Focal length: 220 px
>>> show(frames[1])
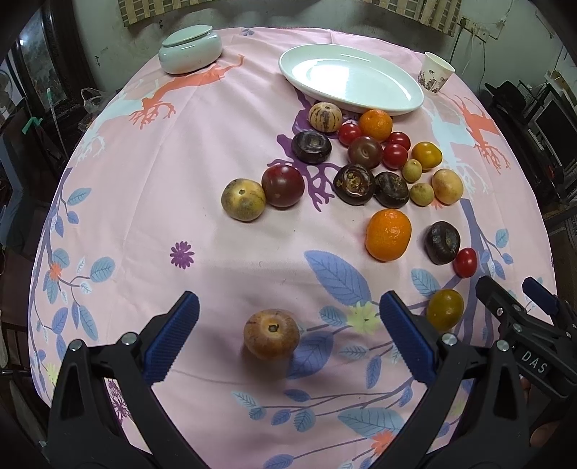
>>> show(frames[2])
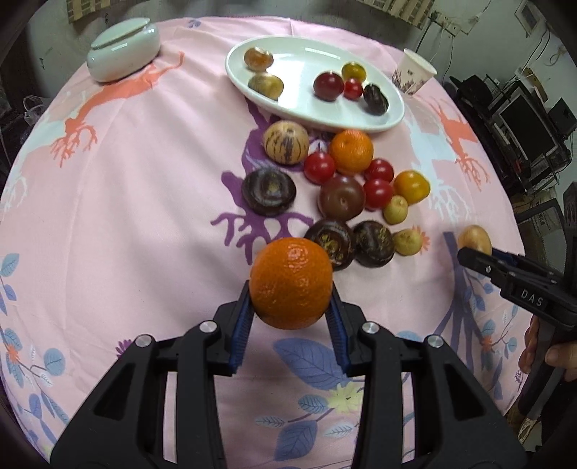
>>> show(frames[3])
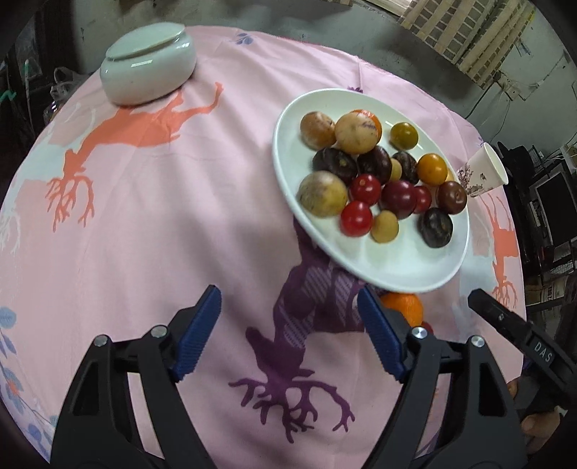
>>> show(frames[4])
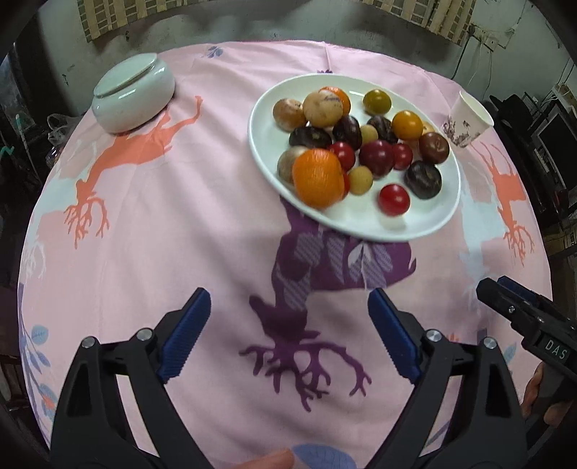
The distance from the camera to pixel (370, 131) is 8.4 inches.
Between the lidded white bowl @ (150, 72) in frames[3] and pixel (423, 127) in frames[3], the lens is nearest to the lidded white bowl @ (150, 72) in frames[3].
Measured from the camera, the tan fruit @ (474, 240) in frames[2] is 6.0 inches away.
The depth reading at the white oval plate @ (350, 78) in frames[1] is 12.7 inches.
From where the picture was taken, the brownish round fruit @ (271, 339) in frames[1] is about 5.6 inches away.
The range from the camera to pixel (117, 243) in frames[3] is 5.7 inches.
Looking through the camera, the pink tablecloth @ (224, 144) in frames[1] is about 9.7 inches away.
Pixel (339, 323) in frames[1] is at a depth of 6.9 inches.
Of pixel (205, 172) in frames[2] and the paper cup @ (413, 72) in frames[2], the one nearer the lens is pixel (205, 172) in frames[2].
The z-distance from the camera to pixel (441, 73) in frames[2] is 32.4 inches.
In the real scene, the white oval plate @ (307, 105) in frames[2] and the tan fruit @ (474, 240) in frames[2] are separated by 9.4 inches, point to point.
